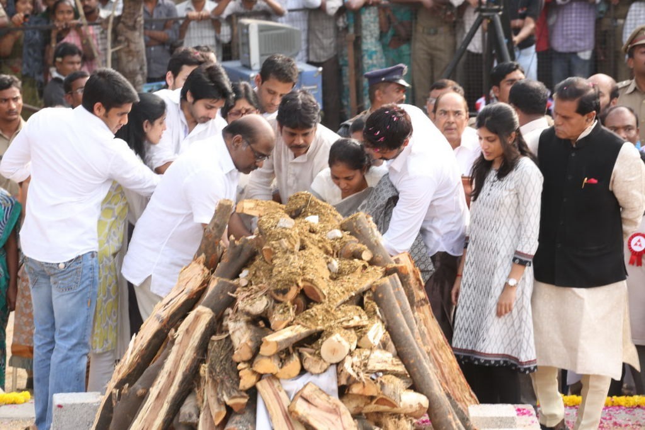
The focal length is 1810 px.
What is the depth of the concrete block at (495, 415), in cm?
898.3
